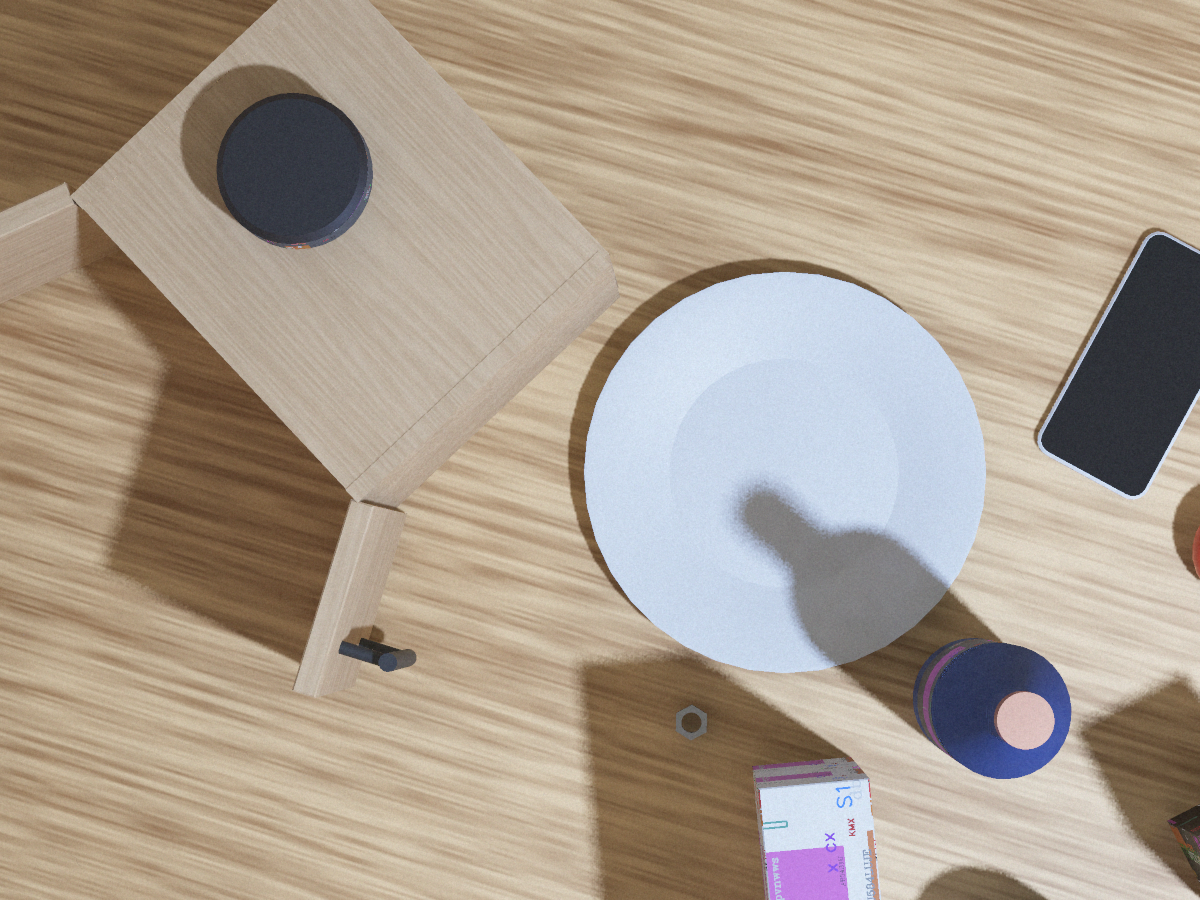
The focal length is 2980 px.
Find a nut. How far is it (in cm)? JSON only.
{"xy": [683, 730], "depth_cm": 185.8}
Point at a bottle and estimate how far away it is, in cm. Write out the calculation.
Pixel: (992, 707)
Opposite edges: (956, 759), (1029, 649)
Size in pixels = √((1029 − 956)² + (759 − 649)²) = 132 px
Actual size ≈ 7.4 cm
Distance = focal length × actual size / size in pixels = 2980 × 7.4 / 132 = 167.1 cm
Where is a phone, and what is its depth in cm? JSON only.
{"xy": [1133, 374], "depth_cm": 186.0}
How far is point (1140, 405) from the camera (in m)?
1.859
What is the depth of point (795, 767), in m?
1.811
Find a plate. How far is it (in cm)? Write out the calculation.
Pixel: (785, 472)
Opposite edges: (643, 331), (925, 613)
Size in pixels = √((925 − 643)² + (613 − 331)²) = 399 px
Actual size ≈ 24.8 cm
Distance = focal length × actual size / size in pixels = 2980 × 24.8 / 399 = 185.2 cm
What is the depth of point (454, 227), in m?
1.693
